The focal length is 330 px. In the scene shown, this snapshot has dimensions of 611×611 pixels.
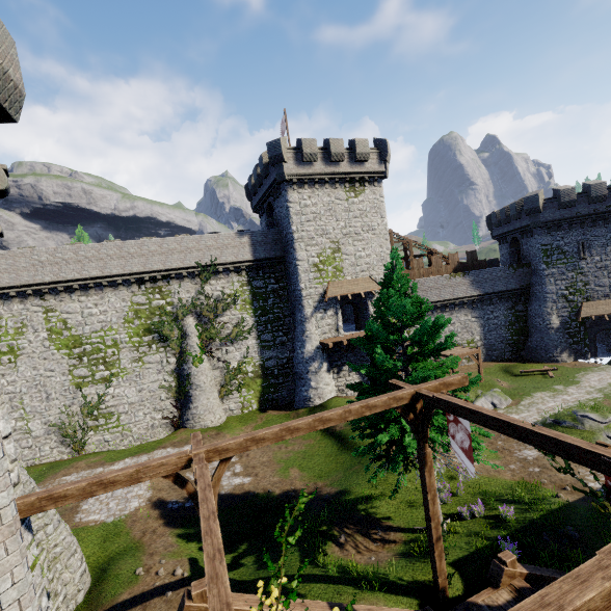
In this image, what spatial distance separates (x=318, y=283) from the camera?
2941 cm

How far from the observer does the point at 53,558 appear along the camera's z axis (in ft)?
38.8

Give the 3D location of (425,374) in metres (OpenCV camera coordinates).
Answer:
(3.89, 2.25, 10.83)

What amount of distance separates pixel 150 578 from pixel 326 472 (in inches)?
402

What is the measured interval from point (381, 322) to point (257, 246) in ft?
63.9

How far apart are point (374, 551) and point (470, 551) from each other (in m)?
3.38

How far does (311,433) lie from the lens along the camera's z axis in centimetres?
2510

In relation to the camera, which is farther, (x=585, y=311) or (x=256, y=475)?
(x=585, y=311)

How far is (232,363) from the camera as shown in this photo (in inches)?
1168

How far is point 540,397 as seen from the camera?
86.5ft

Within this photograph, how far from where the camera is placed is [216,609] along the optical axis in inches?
136

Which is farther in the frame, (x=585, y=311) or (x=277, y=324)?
(x=585, y=311)

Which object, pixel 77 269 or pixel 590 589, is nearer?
pixel 590 589

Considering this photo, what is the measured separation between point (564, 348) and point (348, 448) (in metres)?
27.0

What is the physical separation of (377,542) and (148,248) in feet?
82.5

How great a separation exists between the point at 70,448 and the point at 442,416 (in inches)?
1087

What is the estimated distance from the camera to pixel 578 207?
32.9m

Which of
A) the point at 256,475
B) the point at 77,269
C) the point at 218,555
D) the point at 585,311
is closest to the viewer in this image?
the point at 218,555

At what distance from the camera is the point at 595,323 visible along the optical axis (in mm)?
34176

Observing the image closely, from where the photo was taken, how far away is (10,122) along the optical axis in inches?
289

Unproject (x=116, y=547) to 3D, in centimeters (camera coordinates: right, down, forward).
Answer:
(-865, 1106, 1478)

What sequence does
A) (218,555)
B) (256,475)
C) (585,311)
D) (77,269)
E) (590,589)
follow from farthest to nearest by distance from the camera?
(585,311), (77,269), (256,475), (218,555), (590,589)

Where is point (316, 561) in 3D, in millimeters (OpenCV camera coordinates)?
(383, 9244, 11780)
